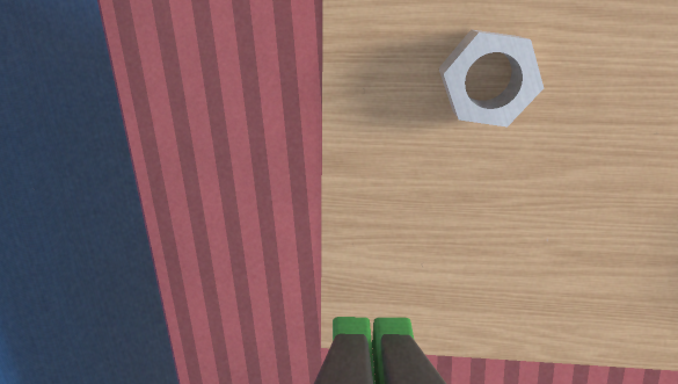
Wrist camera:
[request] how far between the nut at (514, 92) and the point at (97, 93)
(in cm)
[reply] 45.1 centimeters.
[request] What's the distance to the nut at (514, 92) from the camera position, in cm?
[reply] 20.2 centimeters.
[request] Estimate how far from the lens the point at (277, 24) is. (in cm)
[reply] 21.0 centimeters.
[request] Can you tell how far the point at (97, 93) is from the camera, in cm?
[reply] 52.3 centimeters.
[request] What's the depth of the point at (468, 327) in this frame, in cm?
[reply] 25.4 centimeters.
